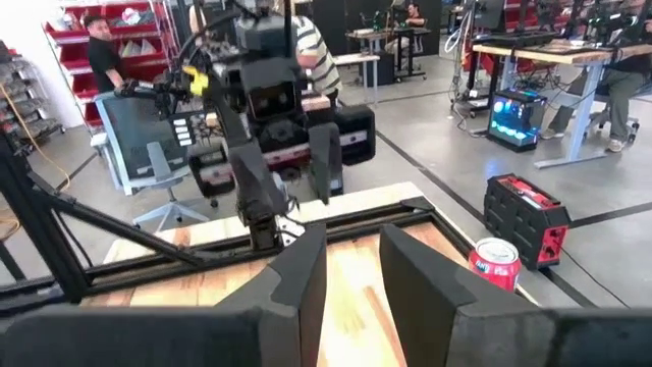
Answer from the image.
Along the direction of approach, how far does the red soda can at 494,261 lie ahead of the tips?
28.1 cm

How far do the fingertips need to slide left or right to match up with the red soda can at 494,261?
21.8 cm right

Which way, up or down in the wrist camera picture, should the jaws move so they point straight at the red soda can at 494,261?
down

